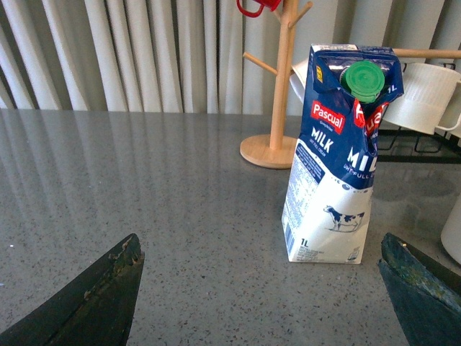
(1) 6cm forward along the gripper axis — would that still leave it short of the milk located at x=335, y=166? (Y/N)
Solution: Y.
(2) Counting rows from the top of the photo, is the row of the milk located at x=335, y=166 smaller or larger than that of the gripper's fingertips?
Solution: Smaller.
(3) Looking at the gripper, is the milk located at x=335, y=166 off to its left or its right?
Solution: Right.
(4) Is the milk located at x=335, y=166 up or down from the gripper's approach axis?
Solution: Down.
